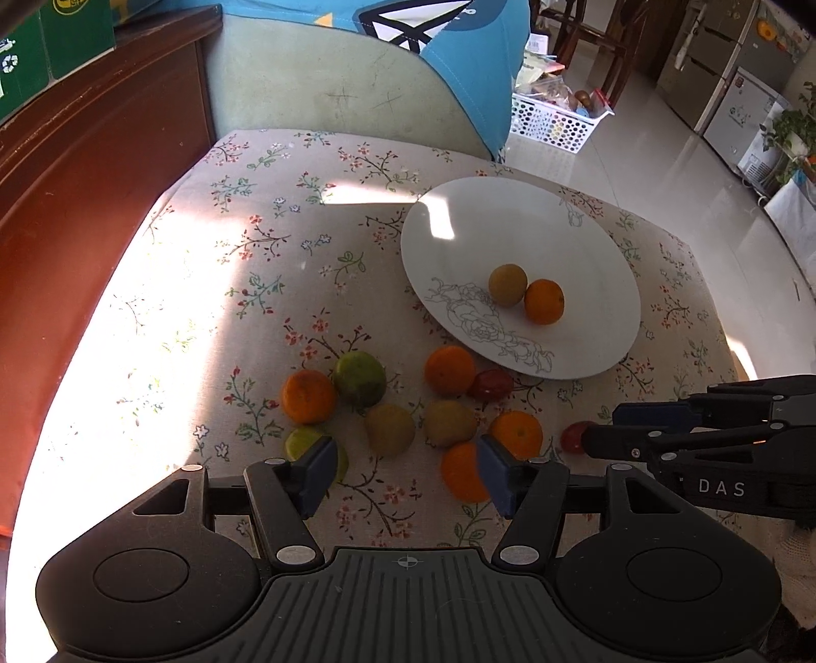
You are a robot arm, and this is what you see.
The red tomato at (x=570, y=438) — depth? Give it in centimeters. 21.5 centimetres
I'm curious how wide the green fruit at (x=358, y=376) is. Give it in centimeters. 3.1 centimetres
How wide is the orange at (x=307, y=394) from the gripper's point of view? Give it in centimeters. 3.1 centimetres
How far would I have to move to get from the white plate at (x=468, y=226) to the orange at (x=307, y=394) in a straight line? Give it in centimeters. 19.4 centimetres
